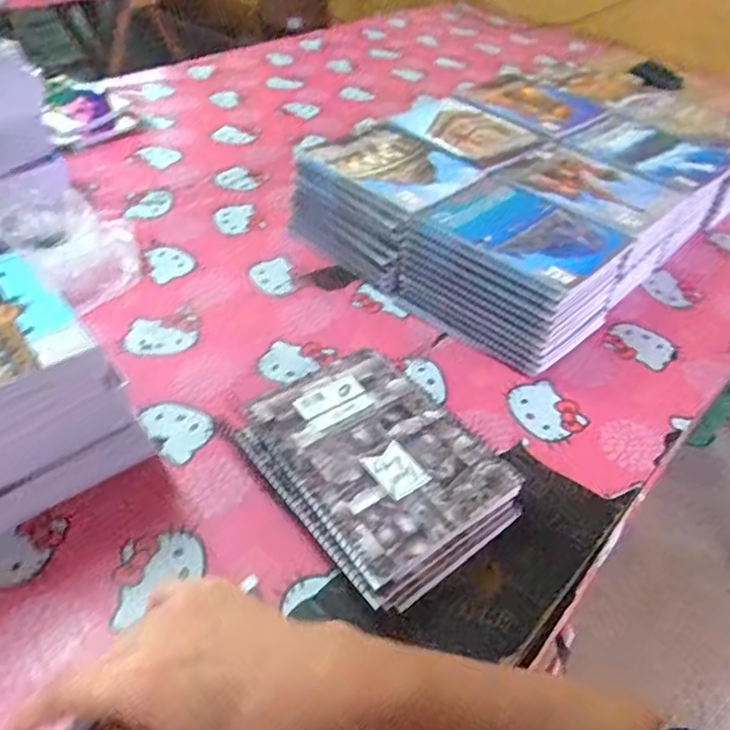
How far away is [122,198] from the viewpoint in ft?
3.137

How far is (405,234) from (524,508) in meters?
0.339

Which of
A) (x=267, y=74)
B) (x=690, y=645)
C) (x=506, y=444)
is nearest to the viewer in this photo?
(x=506, y=444)

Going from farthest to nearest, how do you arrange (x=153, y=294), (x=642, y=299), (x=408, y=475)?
(x=642, y=299) → (x=153, y=294) → (x=408, y=475)

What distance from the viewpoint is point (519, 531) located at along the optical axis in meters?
0.556

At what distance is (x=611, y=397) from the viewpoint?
684mm

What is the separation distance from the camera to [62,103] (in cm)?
106.3

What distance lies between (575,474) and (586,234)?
283 millimetres

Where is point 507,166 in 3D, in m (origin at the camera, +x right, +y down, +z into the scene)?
(0.184, -0.256, 0.803)

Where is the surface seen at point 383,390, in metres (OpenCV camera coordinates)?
(0.017, 0.024, 0.584)

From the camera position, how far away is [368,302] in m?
0.790

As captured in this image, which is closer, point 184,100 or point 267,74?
point 184,100

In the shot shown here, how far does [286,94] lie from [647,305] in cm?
88.0

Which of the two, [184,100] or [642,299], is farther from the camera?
[184,100]

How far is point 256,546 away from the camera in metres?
0.522

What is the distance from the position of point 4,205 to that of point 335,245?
0.421 metres

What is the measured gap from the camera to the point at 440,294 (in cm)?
72.8

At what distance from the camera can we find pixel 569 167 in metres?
0.837

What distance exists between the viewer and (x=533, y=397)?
671 mm

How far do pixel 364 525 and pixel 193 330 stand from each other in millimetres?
355

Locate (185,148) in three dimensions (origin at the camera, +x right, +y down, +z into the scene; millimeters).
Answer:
(-312, -377, 1084)

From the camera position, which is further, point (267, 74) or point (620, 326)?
point (267, 74)

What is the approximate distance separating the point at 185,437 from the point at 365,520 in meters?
0.218
